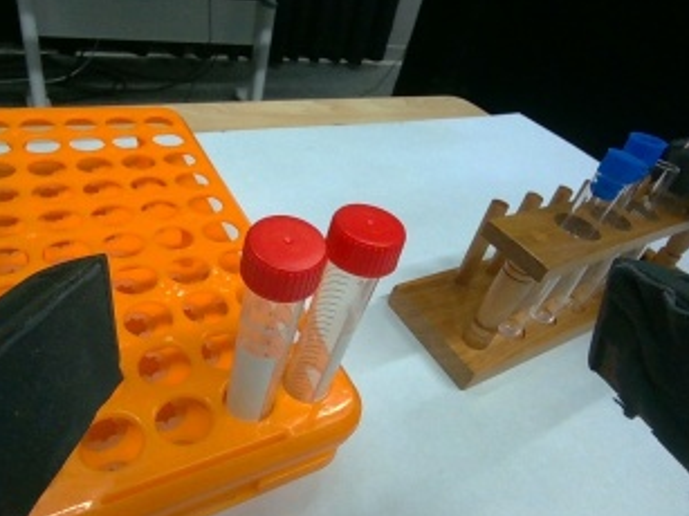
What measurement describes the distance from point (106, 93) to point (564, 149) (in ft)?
5.436

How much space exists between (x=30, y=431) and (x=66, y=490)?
8.5cm

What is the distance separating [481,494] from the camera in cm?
21.5

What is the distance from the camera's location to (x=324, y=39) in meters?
2.350

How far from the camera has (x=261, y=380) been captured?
14.5cm

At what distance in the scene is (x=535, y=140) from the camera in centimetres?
57.0

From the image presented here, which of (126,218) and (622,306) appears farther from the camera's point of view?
(126,218)

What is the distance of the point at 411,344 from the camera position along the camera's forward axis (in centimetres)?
27.3

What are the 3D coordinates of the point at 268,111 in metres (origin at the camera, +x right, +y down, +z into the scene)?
(-0.081, -0.154, 0.506)

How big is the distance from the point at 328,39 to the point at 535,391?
2.391 meters

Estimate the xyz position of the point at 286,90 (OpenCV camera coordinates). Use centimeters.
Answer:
(-25.5, -72.3, 209.0)

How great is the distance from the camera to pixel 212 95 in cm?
188.8

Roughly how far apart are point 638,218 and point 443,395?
13.9 centimetres

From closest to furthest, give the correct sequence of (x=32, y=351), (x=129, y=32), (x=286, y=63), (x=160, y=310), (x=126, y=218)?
1. (x=32, y=351)
2. (x=160, y=310)
3. (x=126, y=218)
4. (x=129, y=32)
5. (x=286, y=63)

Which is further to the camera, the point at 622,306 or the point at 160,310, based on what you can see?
the point at 160,310

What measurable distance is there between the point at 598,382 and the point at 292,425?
0.206 metres

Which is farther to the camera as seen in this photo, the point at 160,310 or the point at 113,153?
the point at 113,153

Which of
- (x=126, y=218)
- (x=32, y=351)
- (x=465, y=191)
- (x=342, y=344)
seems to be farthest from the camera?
(x=465, y=191)

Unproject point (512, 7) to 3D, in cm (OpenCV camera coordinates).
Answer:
(40.7, -60.9, 121.1)

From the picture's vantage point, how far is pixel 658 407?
7.4cm

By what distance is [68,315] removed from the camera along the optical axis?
0.230 ft

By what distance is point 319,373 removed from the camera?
16.2cm

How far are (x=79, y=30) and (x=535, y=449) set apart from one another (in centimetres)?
169.9
